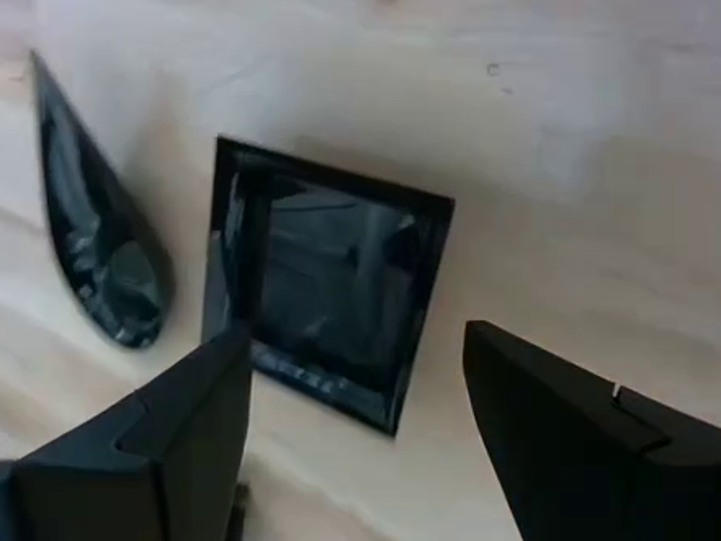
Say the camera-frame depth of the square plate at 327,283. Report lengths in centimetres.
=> Roughly 13.6 cm
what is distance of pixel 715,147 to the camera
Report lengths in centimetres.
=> Roughly 10.2 cm
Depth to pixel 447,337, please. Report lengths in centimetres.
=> Roughly 13.7 cm
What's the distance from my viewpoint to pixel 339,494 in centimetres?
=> Roughly 16.8 cm
